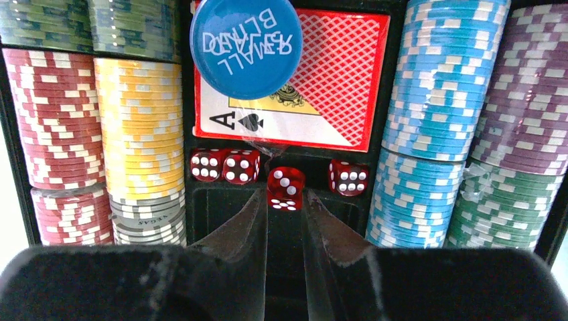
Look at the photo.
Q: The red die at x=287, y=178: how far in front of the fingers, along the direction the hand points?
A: 0.007 meters
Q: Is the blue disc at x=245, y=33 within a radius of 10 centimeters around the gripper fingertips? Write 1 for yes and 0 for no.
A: 1
